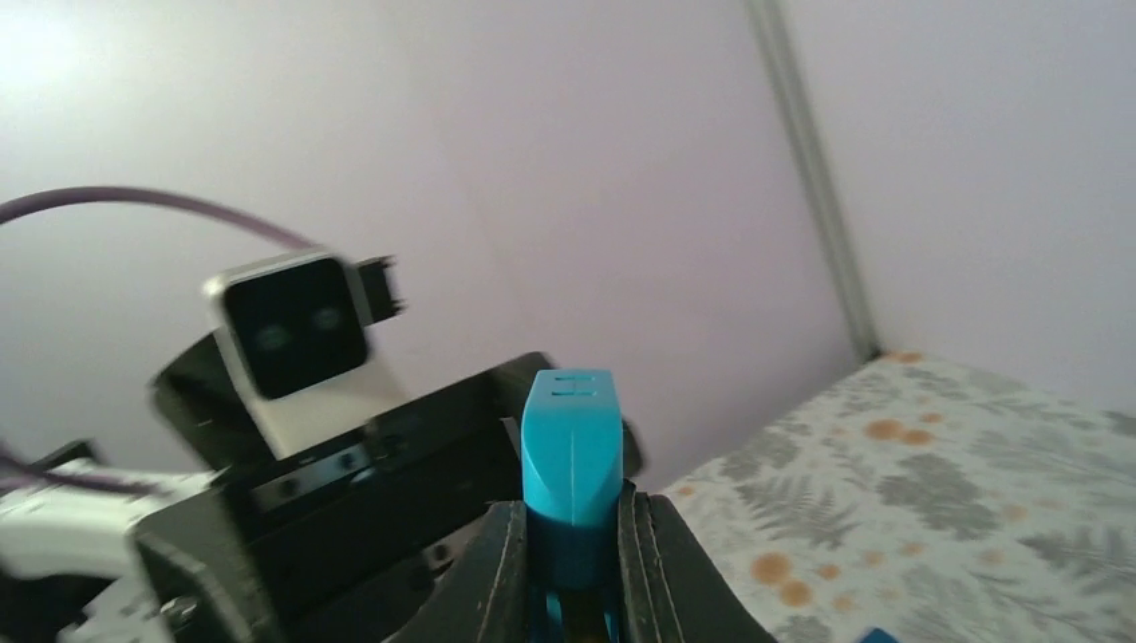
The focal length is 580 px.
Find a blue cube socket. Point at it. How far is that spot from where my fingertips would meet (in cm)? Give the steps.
Where the fingertips would meet: at (582, 531), depth: about 9.5 cm
Blue cube socket: at (574, 418), depth: about 9.2 cm
Forward = object depth - fingertip depth = 9.2 - 9.5 = -0.3 cm
Right of the fingertips: about -0.1 cm
Down from the fingertips: about -1.9 cm
Distance = sqrt(forward^2 + right^2 + down^2) = sqrt((-0.3)^2 + (-0.1)^2 + (-1.9)^2) = 1.9 cm
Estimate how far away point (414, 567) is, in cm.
19.4
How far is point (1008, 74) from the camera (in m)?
0.506
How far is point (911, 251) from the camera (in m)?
0.717
